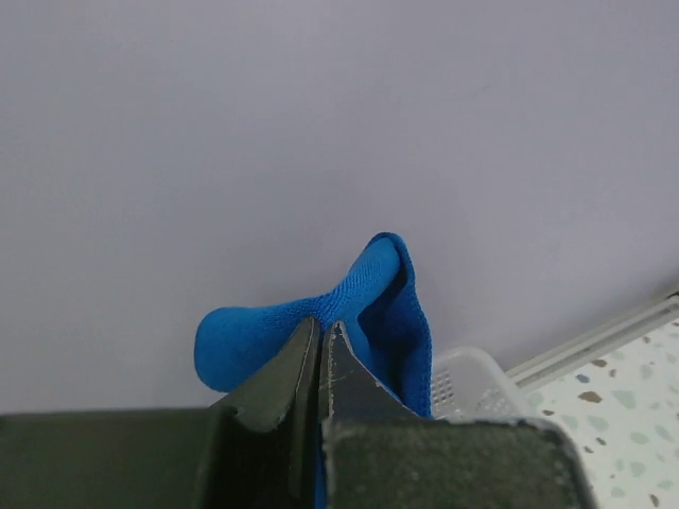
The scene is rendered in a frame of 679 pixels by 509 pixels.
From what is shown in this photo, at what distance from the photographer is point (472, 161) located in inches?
13.41

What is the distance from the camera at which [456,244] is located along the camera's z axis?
0.388 meters

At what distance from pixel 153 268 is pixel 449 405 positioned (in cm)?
41.8

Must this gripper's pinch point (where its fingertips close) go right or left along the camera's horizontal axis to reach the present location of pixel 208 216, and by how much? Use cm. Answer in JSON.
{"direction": "left", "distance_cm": 9.6}

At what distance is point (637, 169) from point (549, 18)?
209 millimetres

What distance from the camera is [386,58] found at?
0.927 ft

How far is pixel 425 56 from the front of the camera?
28.7cm

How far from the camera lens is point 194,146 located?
28.2 cm

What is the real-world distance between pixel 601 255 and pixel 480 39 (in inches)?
13.12

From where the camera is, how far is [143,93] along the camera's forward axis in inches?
10.12

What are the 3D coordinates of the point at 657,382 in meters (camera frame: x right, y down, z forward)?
(0.407, 0.163, 0.535)

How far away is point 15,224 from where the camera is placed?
0.274m

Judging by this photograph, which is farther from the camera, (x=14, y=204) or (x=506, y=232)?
(x=506, y=232)

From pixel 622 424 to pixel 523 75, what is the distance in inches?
17.83

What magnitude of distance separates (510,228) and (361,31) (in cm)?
23.1

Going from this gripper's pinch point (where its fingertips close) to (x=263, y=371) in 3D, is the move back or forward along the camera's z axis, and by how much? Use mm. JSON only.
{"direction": "back", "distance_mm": 55}

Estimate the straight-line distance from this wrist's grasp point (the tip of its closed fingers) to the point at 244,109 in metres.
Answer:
0.190

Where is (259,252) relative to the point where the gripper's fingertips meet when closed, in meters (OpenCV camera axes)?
(-0.063, -0.029, 0.190)

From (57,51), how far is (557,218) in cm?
42.7

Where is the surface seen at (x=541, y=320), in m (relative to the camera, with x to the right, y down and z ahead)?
(0.260, 0.084, 0.547)

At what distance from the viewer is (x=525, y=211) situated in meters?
0.391

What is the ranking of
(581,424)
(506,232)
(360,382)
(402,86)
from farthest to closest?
(581,424) > (506,232) > (402,86) > (360,382)

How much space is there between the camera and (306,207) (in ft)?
1.075

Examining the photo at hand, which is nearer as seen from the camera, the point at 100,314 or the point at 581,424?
the point at 100,314

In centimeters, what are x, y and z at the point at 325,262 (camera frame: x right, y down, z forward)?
(-1.9, 0.4, 36.1)

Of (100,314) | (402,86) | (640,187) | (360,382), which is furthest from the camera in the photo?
(640,187)

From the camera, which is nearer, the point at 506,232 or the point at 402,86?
the point at 402,86
